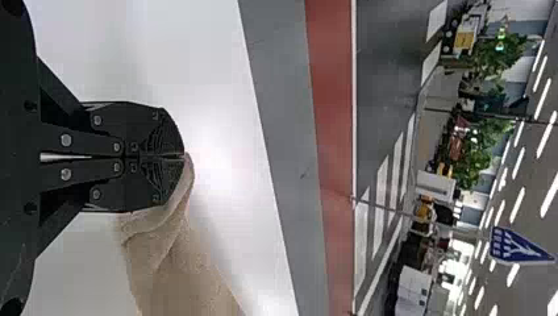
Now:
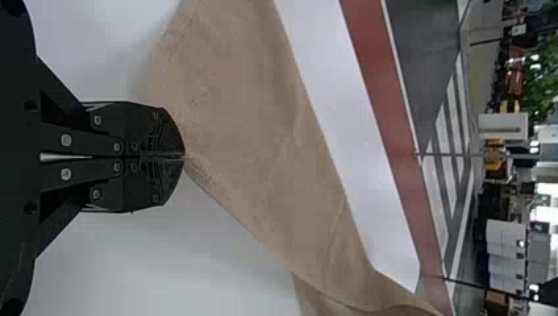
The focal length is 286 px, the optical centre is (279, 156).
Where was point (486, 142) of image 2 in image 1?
[419, 196]
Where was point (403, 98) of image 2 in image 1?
[352, 144]
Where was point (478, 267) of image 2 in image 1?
[386, 307]
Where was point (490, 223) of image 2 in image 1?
[405, 269]
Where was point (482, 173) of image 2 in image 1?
[409, 223]
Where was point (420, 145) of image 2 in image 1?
[358, 190]
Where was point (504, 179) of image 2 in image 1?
[426, 232]
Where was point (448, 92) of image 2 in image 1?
[395, 146]
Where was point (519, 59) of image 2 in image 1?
[462, 129]
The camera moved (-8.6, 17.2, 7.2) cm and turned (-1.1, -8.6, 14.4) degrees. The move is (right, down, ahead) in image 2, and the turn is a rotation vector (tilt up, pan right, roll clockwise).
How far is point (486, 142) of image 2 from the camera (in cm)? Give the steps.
In image 1: (419, 196)
Lens distortion: small
With the camera's turn undone = (419, 196) rotated by (1.1, 8.6, -14.4) degrees = (482, 149)
Parallax in y = 149 - 142 = 7 px, too small to triangulate
Estimated depth: about 748.2 cm
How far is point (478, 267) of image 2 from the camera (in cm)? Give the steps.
In image 1: (386, 307)
Lens distortion: small
With the camera's turn undone = (386, 307) rotated by (1.1, 8.6, -14.4) degrees = (474, 273)
Parallax in y = 273 - 267 = 6 px, too small to triangulate
Estimated depth: about 751.1 cm
